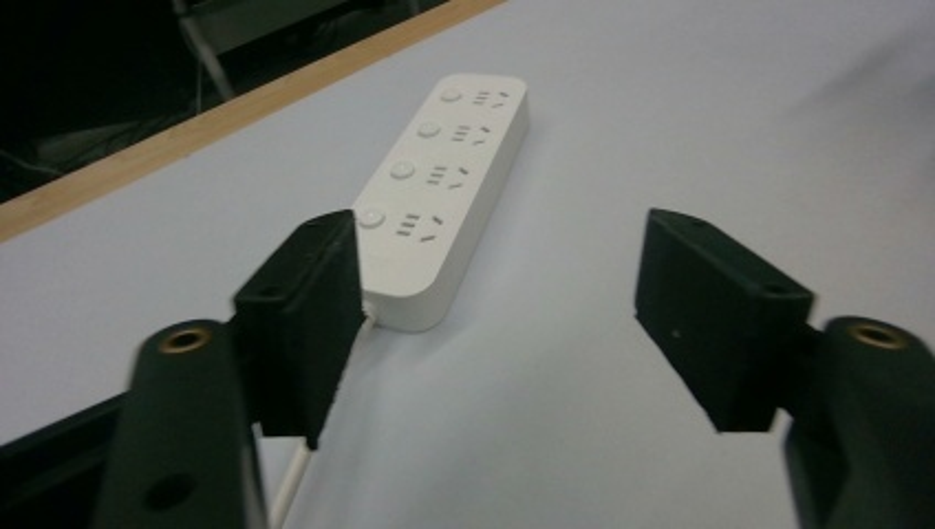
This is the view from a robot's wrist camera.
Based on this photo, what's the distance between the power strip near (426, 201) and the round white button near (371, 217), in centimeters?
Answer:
3.2 centimeters
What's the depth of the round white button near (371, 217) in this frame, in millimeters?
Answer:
Estimated at 265 millimeters.
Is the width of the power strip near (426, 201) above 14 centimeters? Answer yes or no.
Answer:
no
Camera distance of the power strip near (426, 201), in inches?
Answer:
Looks like 10.7 inches.
